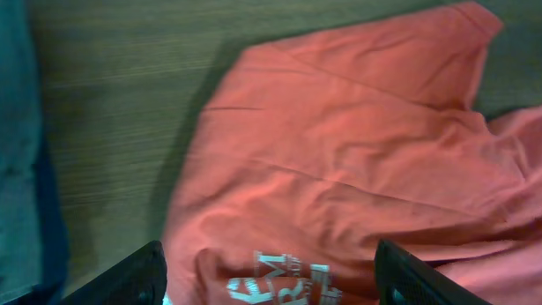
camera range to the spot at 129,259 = 7.7 centimeters
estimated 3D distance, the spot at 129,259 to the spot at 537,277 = 36.0 centimeters
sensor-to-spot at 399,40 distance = 27.8 centimeters
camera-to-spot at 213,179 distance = 24.5 centimeters
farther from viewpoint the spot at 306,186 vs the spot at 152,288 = the spot at 306,186
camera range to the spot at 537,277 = 26.8 centimeters
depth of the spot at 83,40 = 25.9 centimeters
